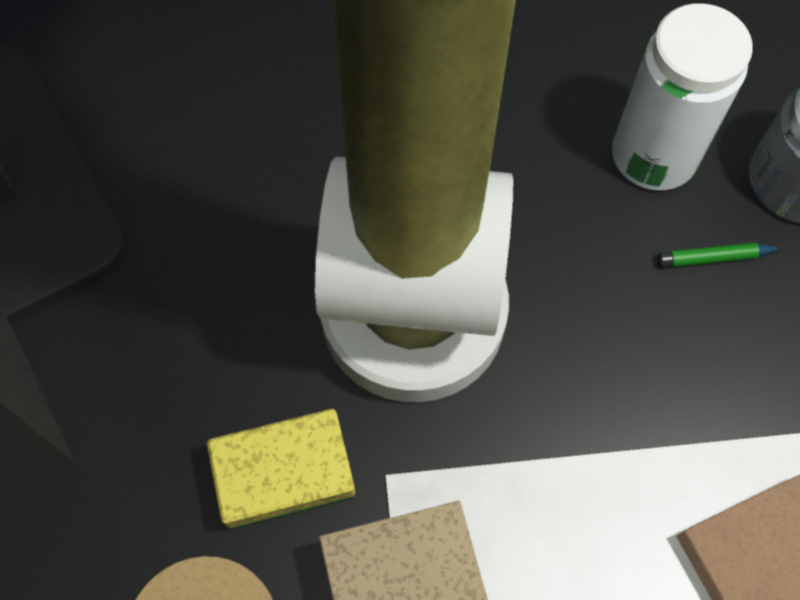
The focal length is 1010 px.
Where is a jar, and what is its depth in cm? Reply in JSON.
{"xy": [681, 95], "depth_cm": 64.3}
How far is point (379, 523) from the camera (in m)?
0.622
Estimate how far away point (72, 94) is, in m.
0.788
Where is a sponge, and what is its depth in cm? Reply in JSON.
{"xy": [280, 469], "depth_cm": 64.5}
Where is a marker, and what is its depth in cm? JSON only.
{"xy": [713, 254], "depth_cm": 72.1}
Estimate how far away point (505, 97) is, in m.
0.786
